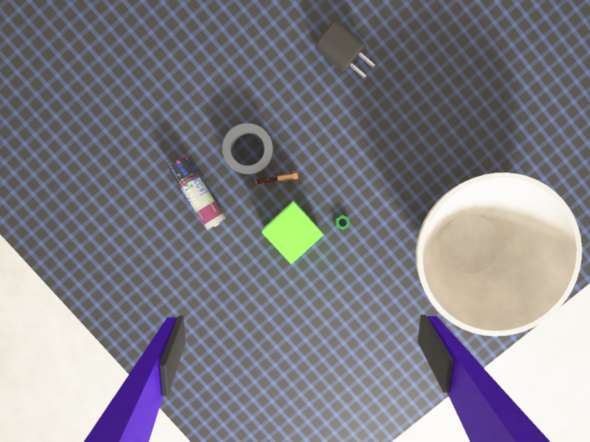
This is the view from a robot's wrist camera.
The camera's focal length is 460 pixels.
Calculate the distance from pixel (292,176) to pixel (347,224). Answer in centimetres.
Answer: roughly 7 centimetres
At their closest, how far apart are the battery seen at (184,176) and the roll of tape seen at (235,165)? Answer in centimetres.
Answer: roughly 3 centimetres
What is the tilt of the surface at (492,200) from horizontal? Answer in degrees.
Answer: roughly 54°
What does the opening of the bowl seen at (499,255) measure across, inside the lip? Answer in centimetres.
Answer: roughly 13 centimetres
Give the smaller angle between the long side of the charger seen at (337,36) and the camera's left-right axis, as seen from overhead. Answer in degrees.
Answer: roughly 40°
